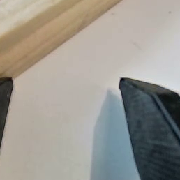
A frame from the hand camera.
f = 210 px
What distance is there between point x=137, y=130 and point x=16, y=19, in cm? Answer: Estimated: 6.8 centimeters.
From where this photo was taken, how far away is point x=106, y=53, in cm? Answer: I'd estimate 12.8 centimeters.
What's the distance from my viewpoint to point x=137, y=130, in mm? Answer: Point x=137, y=130 sits about 82 millimeters away.
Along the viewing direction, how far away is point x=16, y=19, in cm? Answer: Approximately 8.8 centimeters.
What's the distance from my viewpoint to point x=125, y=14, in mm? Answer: The camera is 153 millimeters from point x=125, y=14.
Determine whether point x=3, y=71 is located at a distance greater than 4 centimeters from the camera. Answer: Yes
